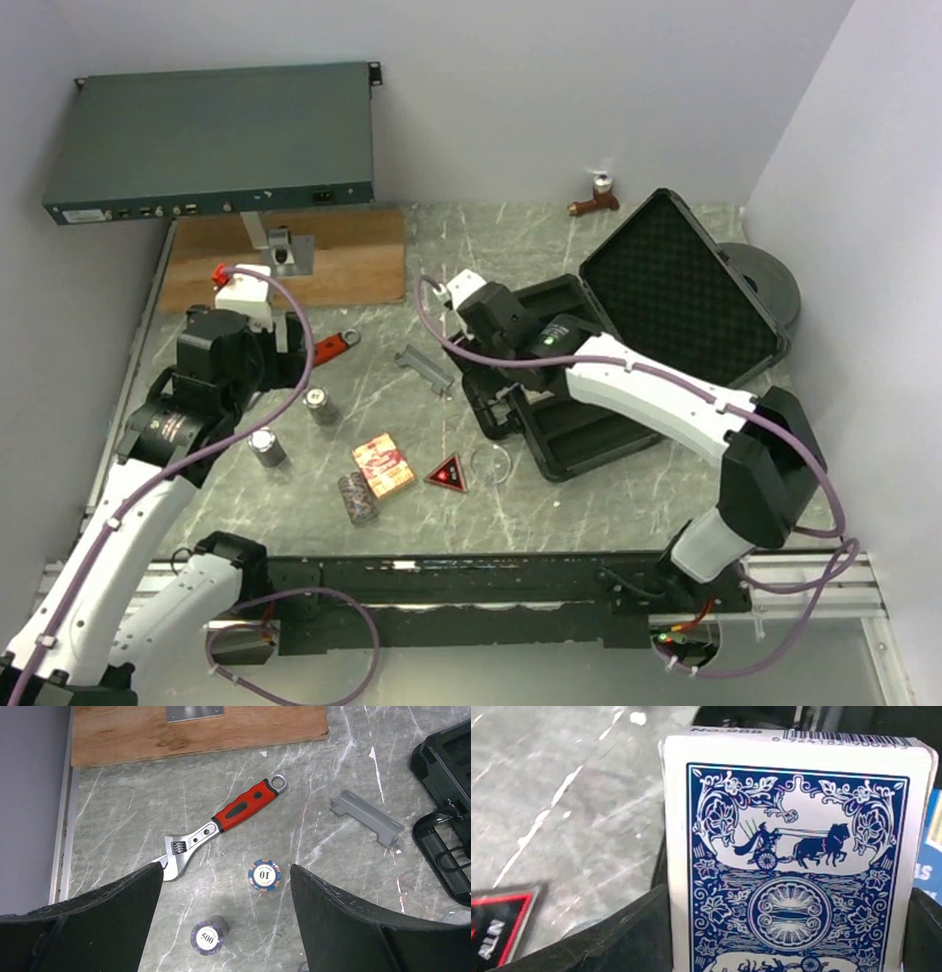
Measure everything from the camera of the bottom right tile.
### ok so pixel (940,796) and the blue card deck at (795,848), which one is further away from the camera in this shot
pixel (940,796)

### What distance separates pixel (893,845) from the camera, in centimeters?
about 11.8 centimeters

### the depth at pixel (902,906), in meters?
about 0.124 meters

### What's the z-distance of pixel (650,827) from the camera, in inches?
about 10.8 inches

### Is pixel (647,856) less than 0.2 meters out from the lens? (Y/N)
N

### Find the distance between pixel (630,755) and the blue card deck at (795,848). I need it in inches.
about 6.3 inches

